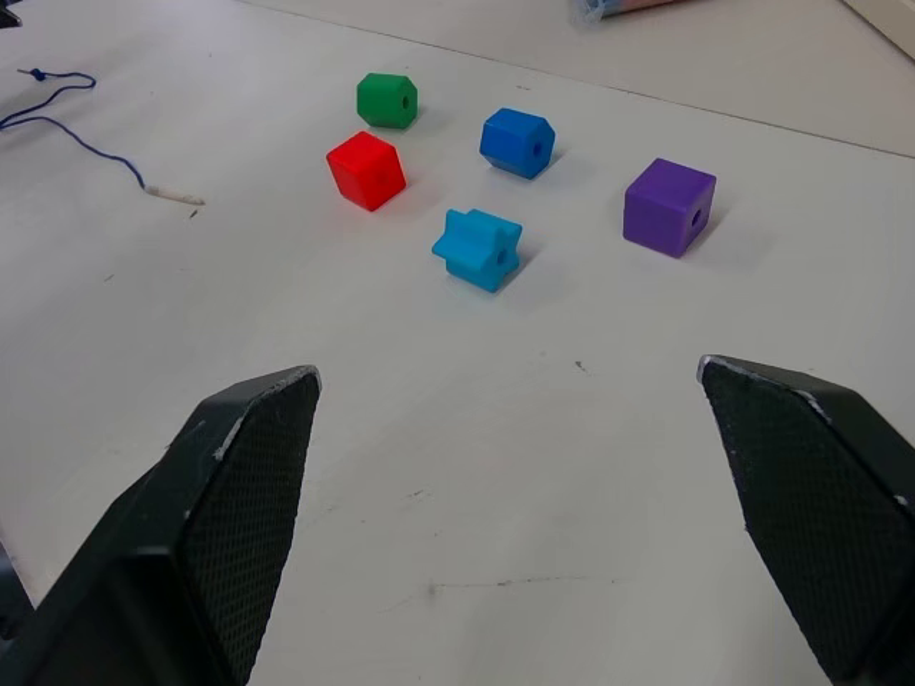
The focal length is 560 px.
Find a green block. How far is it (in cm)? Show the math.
Location: (386, 96)
Opposite edges: (358, 98), (418, 103)
Span in the image = sqrt((418 - 358)**2 + (103 - 98)**2) = 60 px
Real span ~ 3.8 cm
Distance = focal length * real span / span in the image = 560 * 3.8 / 60 = 35.5 cm
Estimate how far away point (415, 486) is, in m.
0.197
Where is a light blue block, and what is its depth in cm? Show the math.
Location: (478, 243)
Opposite edges: (443, 232), (517, 263)
Span in the image = sqrt((517 - 443)**2 + (263 - 232)**2) = 80 px
Real span ~ 3.6 cm
Distance = focal length * real span / span in the image = 560 * 3.6 / 80 = 25.2 cm
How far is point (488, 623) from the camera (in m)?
0.166
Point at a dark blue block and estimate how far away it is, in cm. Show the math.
Location: (519, 139)
Opposite edges: (482, 134), (551, 152)
Span in the image = sqrt((551 - 482)**2 + (152 - 134)**2) = 71 px
Real span ~ 3.8 cm
Distance = focal length * real span / span in the image = 560 * 3.8 / 71 = 30.0 cm
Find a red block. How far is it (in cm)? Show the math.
Location: (366, 170)
Opposite edges: (347, 140), (387, 200)
Span in the image = sqrt((387 - 347)**2 + (200 - 140)**2) = 72 px
Real span ~ 3.9 cm
Distance = focal length * real span / span in the image = 560 * 3.9 / 72 = 30.3 cm
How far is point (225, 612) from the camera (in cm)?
6.4
